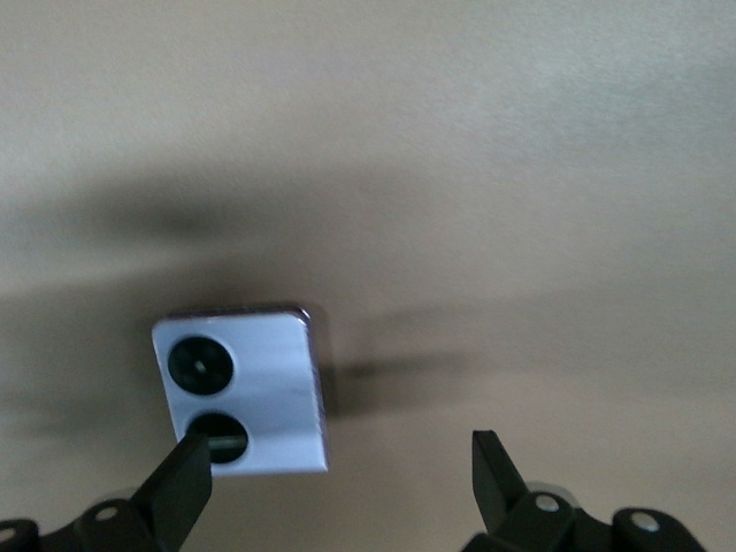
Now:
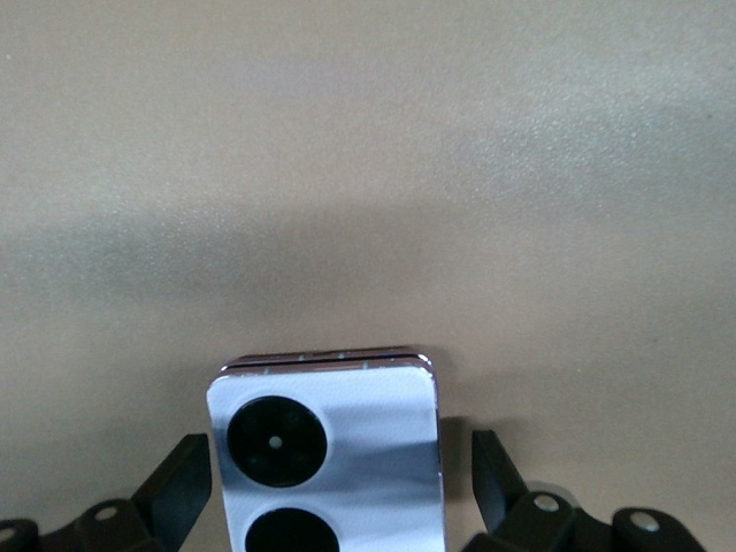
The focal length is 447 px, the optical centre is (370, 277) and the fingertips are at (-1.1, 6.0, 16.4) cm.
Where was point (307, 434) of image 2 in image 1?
[220, 361]
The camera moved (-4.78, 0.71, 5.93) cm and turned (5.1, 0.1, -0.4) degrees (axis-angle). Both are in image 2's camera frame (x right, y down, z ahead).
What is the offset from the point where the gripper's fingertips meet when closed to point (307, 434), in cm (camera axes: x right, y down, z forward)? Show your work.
Match in image 1: (220, 361)
Lens distortion: small
With the camera's turn undone = (220, 361) rotated by (-5.1, -0.1, 0.4) degrees = (215, 402)
Parallax in x = 215 - 307 = -92 px
Pixels from centre = 215 - 370 = -155 px
Depth = (focal length * move right - pixels from centre * move ahead) / parallax = (447 * (-4.78) - (-155) * 5.93) / (-92) = (-2136.66 - (-919.15)) / (-92) = -1217.51 / (-92) = 13.2 cm
Right of the camera = (x - centre x) * depth / focal length = (307 - 370) * 13.2 / 447 = -1.9 cm
Down from the camera = (y - centre y) * depth / focal length = (434 - 277) * 13.2 / 447 = 4.6 cm
Offset = (right, down, depth) - fingertips = (-1.9, 4.6, 13.2) - (-1.1, 6.0, 16.4) = (-0.8, -1.4, -3.2) cm
Would the fingertips close on that exact spot? maybe
